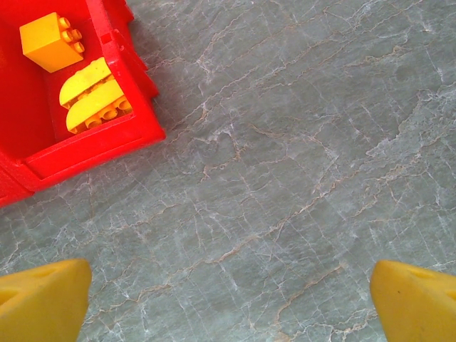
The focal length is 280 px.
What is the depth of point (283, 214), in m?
0.215
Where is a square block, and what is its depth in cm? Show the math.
Position in the image: (51, 43)
Opposite edges: (23, 54), (79, 31)
Size in pixels = sqrt((79 - 23)^2 + (54 - 31)^2) = 61 px
Actual size: about 5.3 cm
Distance from the camera = focal length * actual size / size in pixels = 280 * 5.3 / 61 = 24.3 cm
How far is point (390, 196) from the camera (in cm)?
20.4
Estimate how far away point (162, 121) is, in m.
0.250
